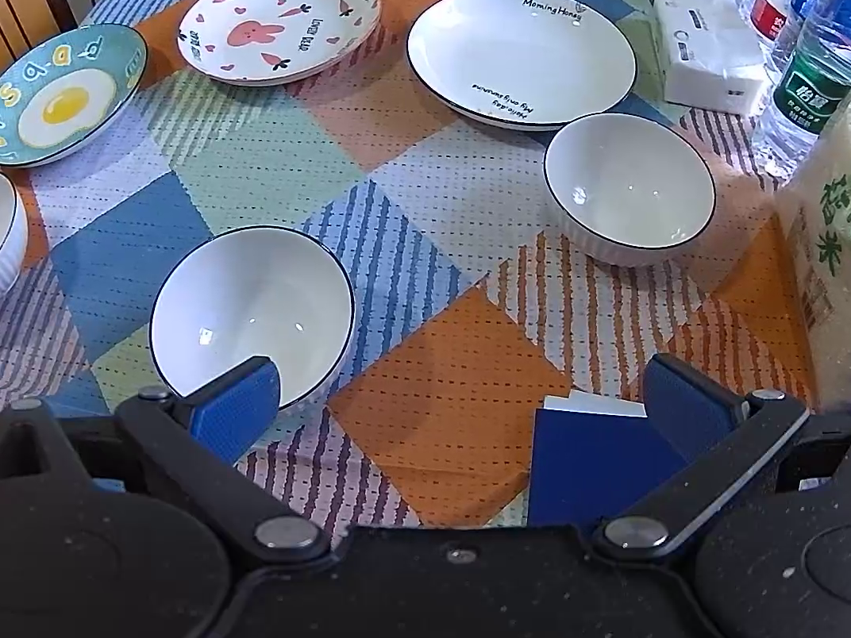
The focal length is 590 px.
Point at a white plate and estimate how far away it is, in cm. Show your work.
Position in the image: (521, 56)
Edges: (407, 44), (636, 73)
Size in pixels = sqrt((636 - 407)^2 + (73 - 44)^2) = 231 px
Real size ≈ 20.0 cm
Depth = focal length * real size / size in pixels = 590 * 20.0 / 231 = 51.1 cm
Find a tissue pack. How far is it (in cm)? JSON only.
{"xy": [707, 56], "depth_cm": 47.6}
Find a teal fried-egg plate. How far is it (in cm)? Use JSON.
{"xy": [60, 94], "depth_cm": 48.6}
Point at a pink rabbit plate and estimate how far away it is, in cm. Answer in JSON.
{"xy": [279, 24], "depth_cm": 54.4}
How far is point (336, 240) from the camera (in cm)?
41.0
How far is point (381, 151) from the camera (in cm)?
46.0
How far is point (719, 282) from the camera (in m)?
0.40
